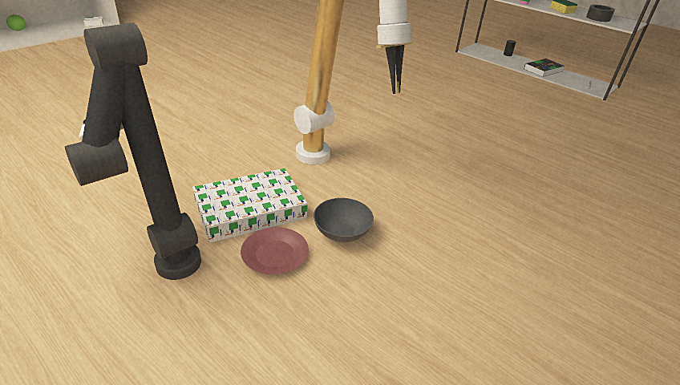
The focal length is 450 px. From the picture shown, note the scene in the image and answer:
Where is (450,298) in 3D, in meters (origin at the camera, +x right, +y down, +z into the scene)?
(0.271, 0.261, 1.112)

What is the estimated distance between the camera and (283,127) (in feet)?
5.710

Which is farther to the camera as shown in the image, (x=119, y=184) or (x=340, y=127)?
(x=340, y=127)

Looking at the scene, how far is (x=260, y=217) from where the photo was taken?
1.242 metres

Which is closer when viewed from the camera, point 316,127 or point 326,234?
point 326,234

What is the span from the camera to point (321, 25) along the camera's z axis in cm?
125.6

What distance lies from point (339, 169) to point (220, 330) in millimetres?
709

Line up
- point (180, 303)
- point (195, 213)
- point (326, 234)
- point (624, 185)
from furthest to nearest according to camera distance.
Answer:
point (624, 185) → point (195, 213) → point (326, 234) → point (180, 303)

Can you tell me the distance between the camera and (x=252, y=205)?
4.138ft

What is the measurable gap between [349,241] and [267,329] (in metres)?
0.323

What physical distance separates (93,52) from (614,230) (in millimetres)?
1443

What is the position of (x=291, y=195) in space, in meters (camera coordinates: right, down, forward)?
(-0.140, 0.008, 1.310)

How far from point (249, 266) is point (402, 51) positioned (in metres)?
0.662

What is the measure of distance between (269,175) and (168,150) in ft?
1.409

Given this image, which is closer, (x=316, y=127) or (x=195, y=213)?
(x=195, y=213)

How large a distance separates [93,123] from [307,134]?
0.732 meters

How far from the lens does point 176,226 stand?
1.052 metres

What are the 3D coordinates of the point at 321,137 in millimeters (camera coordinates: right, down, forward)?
(-63, -185, 1523)

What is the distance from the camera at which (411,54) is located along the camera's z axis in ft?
8.110

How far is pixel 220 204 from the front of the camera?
49.43 inches

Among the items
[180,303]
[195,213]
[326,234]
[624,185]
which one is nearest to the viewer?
[180,303]

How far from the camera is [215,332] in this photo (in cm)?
99.4

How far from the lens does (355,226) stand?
4.254ft
